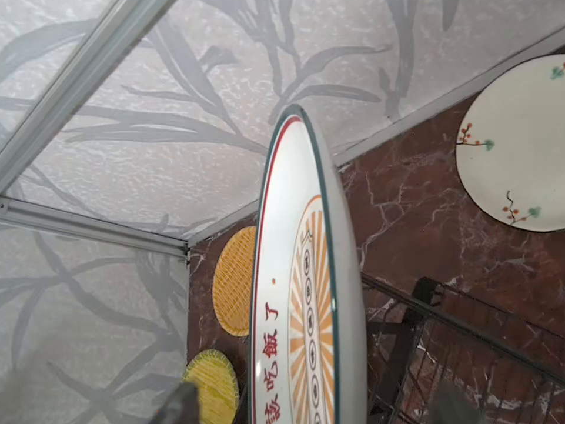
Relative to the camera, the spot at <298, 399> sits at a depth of 9 inches.
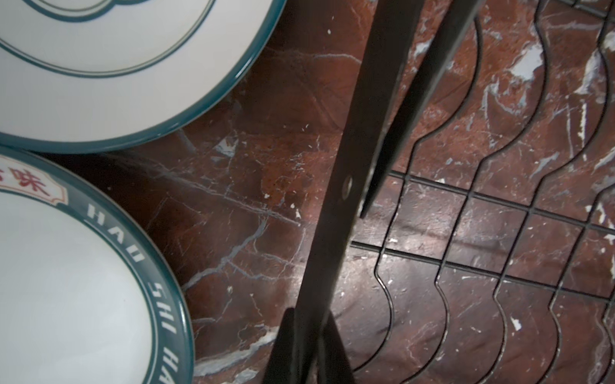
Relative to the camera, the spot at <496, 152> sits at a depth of 6 inches.
